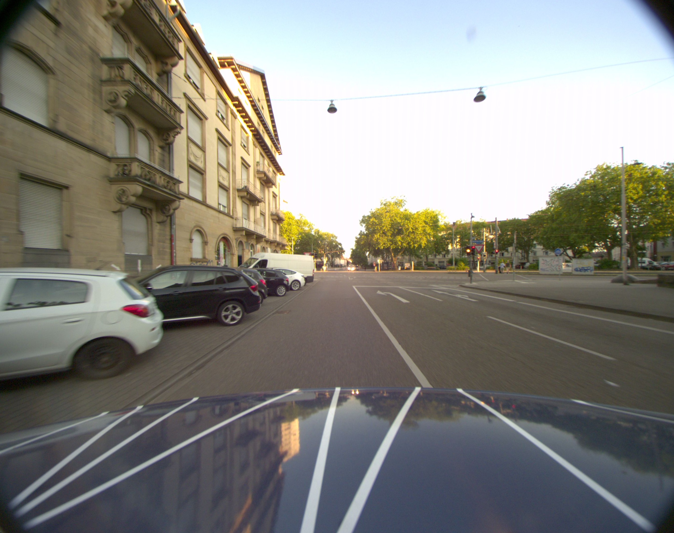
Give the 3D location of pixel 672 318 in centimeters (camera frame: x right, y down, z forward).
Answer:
(920, 135, 652)

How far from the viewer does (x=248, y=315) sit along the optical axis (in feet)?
21.0

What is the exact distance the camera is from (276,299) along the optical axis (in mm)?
11753

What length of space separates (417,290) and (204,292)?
12449 mm

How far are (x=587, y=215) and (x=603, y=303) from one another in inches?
2161

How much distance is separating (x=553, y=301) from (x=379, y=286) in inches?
395

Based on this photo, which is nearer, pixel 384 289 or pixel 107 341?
pixel 107 341

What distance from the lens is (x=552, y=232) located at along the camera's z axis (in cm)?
5118

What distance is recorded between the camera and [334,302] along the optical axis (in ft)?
36.5

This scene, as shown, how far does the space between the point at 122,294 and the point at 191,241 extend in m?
12.0

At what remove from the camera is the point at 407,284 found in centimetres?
2014

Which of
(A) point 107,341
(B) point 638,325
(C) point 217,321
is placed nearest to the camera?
(A) point 107,341

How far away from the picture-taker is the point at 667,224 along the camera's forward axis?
38.8 meters

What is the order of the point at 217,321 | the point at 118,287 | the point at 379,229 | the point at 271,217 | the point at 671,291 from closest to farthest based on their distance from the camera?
the point at 118,287 < the point at 217,321 < the point at 671,291 < the point at 271,217 < the point at 379,229

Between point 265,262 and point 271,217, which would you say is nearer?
point 265,262

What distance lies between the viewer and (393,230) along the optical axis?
223 ft

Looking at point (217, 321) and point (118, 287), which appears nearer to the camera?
point (118, 287)

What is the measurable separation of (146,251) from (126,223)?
148 centimetres

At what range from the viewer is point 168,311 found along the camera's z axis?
5.26 m

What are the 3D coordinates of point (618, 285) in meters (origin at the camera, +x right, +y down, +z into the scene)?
(16.89, 1.01, 14.26)

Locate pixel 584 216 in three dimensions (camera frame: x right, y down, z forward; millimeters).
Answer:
(46484, -9845, 44748)

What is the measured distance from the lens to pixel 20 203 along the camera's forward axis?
6836 millimetres

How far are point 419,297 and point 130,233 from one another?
533 inches
